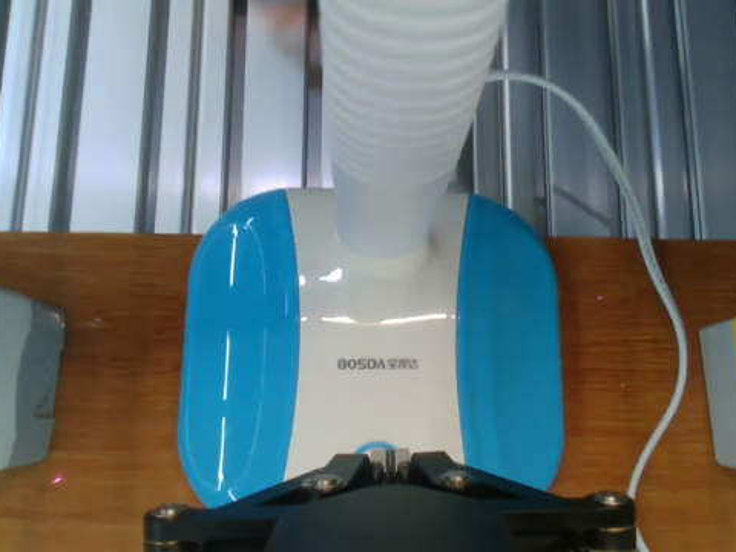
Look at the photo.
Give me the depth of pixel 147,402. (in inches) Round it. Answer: Approx. 13 inches.
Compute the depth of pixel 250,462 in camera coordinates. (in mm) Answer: Approx. 294 millimeters.
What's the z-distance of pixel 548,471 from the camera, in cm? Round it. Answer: Approx. 30 centimeters.
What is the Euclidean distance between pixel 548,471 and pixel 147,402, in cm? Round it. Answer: Approx. 18 centimeters.
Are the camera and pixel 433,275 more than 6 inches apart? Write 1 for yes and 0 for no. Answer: 1
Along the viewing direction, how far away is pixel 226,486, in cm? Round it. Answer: Approx. 29 centimeters.
